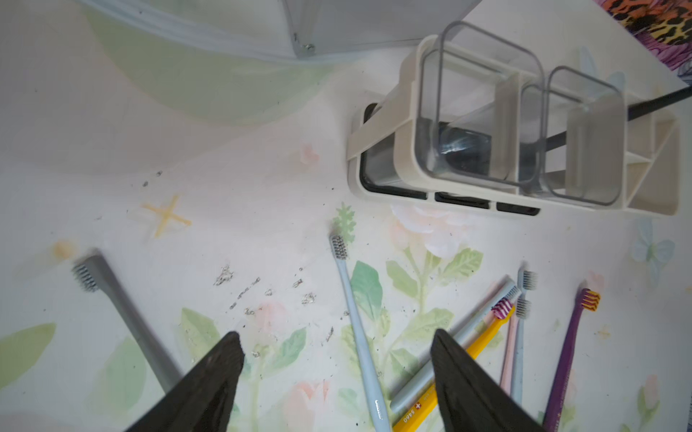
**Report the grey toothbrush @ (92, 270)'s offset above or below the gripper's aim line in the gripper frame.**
Down: 0.023 m.

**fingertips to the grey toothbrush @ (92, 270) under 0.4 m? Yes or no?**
Yes.

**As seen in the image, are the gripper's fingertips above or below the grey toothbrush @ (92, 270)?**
Below.

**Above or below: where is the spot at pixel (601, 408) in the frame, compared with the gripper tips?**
Below.

